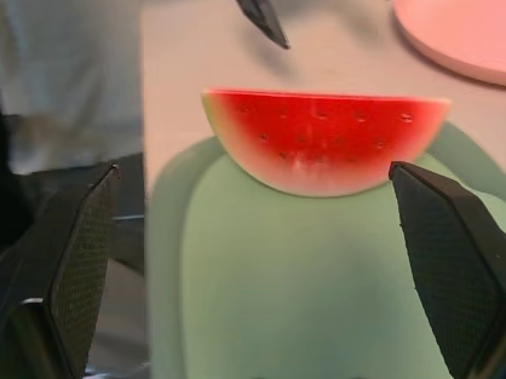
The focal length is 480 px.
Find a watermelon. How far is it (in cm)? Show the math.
Pixel: (322, 145)
Edges: (220, 141), (425, 149)
Size in pixels = √((425 − 220)² + (149 − 141)²) = 205 px
True size ≈ 11.1 cm
Distance from the camera = focal length × true size ÷ size in pixels = 480 × 11.1 ÷ 205 = 26.0 cm
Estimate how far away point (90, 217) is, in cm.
10.4
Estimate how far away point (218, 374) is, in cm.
21.4
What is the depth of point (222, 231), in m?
0.27
